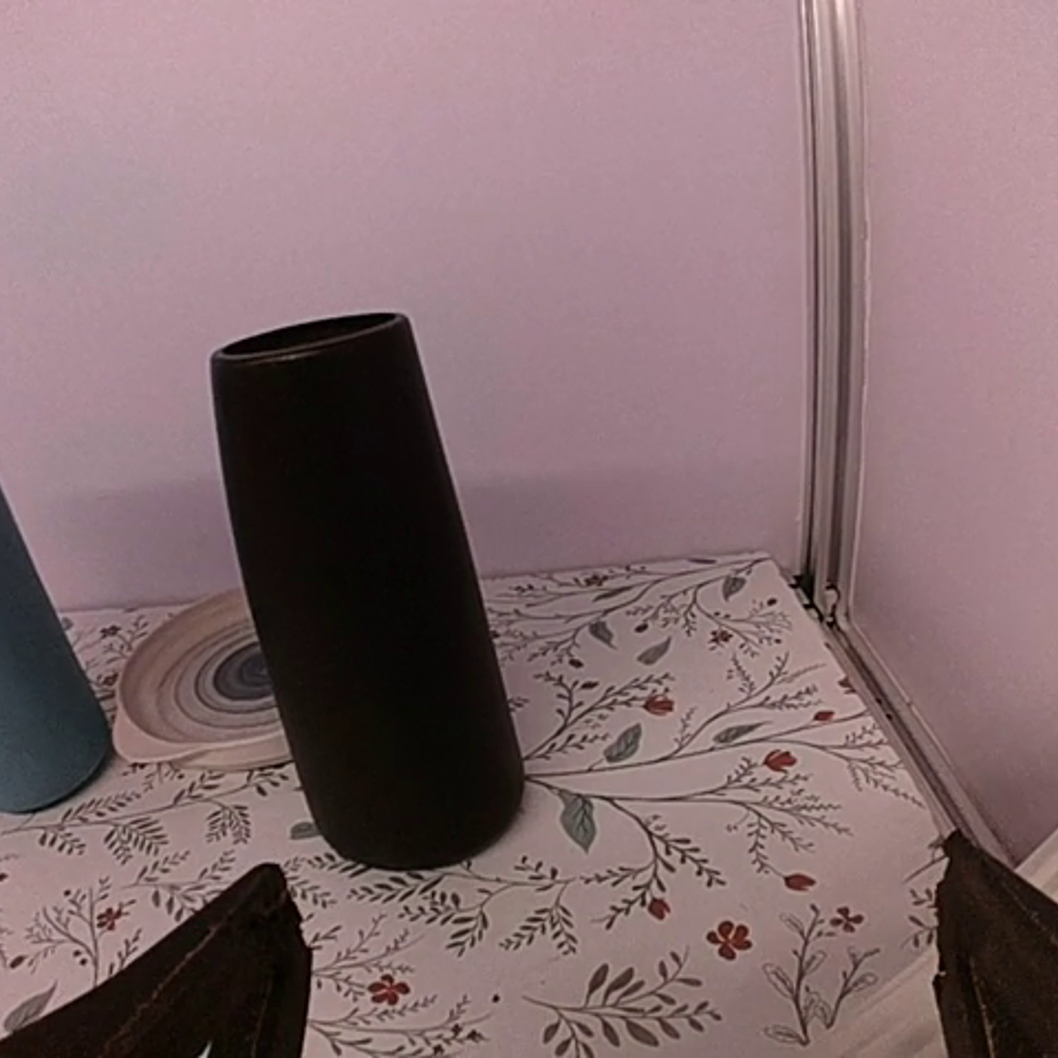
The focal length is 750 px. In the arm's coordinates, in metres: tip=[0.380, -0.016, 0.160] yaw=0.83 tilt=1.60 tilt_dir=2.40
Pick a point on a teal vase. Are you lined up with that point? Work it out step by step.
Teal vase: at (20, 721)
Spot straight below the gripper: below the image
Offset right in the image ≈ -0.297 m
Offset up in the image ≈ 0.158 m
Image right, in the arm's axes = (cos(yaw), sin(yaw)) = (cos(0.83), sin(0.83)) = (0.675, 0.738)
Image up, in the arm's axes = (-sin(yaw), cos(yaw)) = (-0.738, 0.675)
Move = offset right * image right + offset up * image up = -0.297 * (0.675, 0.738) + 0.158 * (-0.738, 0.675) = (-0.317, -0.113) m
Goal = tip + move = (0.380, -0.016) + (-0.317, -0.113) = (0.063, -0.129) m
Distance to move = sqrt((-0.317)^2 + (-0.113)^2) = 0.337 m
Lined up (within 0.02 m)? 0.337 >= 0.02, so no
